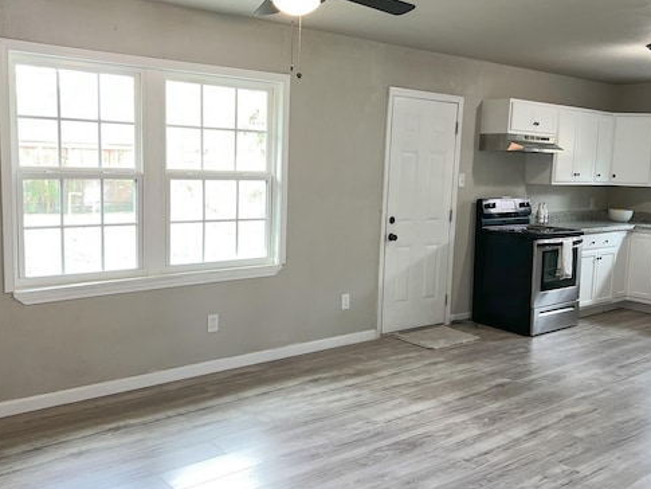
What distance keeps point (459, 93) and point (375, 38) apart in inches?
47.8

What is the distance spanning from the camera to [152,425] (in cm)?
338

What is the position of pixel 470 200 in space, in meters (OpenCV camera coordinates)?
(1.39, -0.42, 5.82)

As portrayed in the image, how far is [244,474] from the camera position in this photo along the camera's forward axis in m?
2.89

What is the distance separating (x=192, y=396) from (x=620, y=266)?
16.1 ft

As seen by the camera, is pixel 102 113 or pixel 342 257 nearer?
pixel 102 113

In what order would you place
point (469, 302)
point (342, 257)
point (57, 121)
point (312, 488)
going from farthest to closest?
1. point (469, 302)
2. point (342, 257)
3. point (57, 121)
4. point (312, 488)

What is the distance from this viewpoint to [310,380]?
4155 millimetres

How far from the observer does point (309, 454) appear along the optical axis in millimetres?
3122

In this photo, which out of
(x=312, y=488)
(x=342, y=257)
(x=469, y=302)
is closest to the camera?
(x=312, y=488)

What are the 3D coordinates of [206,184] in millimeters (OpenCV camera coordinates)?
(-822, -412, 4130)

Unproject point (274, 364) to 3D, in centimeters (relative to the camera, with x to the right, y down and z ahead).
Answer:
(-38, 88, 444)

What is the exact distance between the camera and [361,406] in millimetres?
3776

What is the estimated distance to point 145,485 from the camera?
276cm

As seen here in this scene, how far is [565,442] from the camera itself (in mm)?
3381

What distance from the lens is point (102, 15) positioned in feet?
11.5

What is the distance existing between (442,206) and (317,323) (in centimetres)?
169

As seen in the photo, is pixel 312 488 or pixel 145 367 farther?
pixel 145 367

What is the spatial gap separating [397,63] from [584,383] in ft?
9.38

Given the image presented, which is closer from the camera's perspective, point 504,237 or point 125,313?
point 125,313

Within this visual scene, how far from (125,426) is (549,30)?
3.75 meters

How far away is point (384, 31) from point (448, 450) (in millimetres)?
2913

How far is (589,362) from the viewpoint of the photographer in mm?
4807
